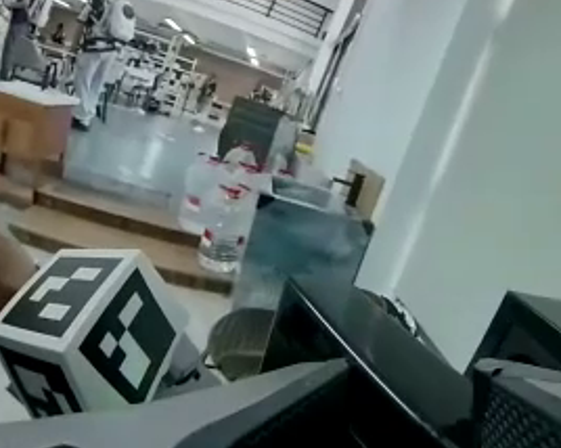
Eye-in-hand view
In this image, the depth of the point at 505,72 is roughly 90.6 centimeters.
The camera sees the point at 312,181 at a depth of 235.0 centimeters.
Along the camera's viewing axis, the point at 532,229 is 69.0 centimeters out.
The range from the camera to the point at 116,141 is 312.2 centimeters.
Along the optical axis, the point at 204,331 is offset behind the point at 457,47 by 51.0 centimeters.
